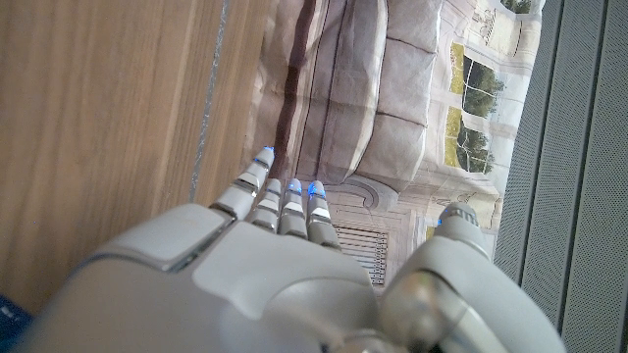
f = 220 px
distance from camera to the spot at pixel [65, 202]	12.7 cm
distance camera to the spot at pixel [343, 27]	56.4 cm
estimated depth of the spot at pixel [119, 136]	15.7 cm
